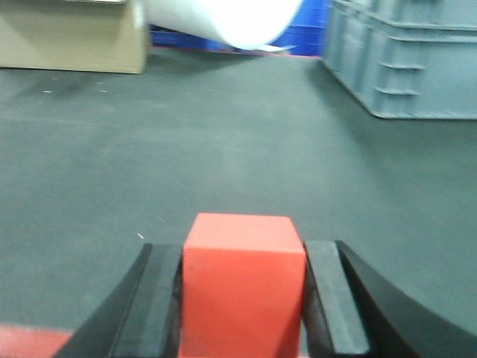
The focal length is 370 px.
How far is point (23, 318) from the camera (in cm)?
40.3
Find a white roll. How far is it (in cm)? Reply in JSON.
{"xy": [224, 18], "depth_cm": 115.6}
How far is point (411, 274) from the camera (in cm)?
48.5
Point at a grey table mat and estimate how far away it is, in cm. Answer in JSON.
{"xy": [224, 149], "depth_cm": 76.5}
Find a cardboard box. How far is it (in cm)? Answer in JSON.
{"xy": [71, 41], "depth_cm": 109.4}
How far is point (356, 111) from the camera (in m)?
0.963
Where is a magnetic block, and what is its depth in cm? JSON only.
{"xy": [242, 291], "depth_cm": 9.4}
